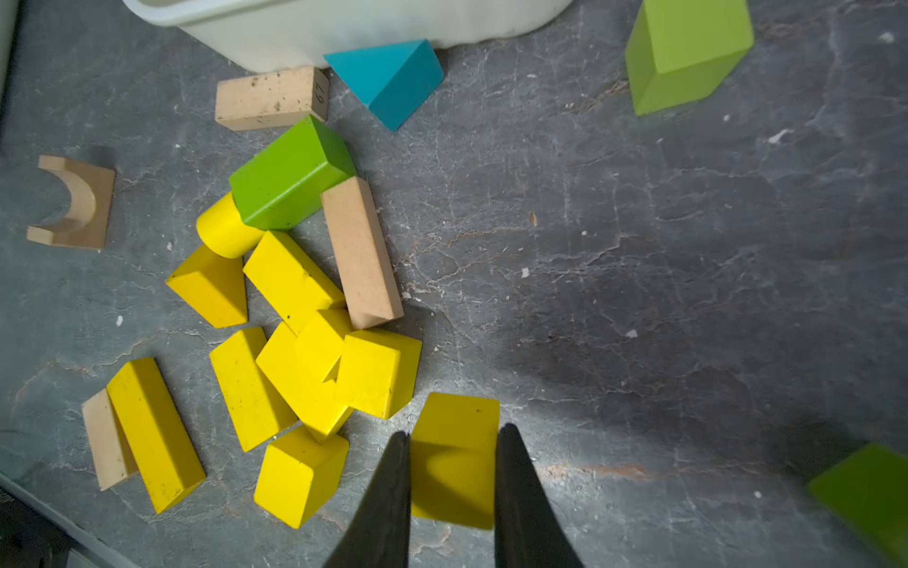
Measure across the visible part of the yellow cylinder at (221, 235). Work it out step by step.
Physical span ~ 2.6 cm
Opposite edges: (208, 247), (241, 219)
Span in the image = sqrt((241 - 208)**2 + (247 - 219)**2) = 43 px
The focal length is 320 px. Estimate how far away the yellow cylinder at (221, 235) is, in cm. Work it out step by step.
Distance from the camera = focal length * physical span / span in the image = 320 * 2.6 / 43 = 19.3 cm
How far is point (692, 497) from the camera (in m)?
0.13
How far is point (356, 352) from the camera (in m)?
0.15
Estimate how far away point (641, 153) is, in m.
0.15
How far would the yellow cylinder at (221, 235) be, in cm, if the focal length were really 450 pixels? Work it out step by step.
Distance from the camera = focal length * physical span / span in the image = 450 * 2.6 / 43 = 27.2 cm
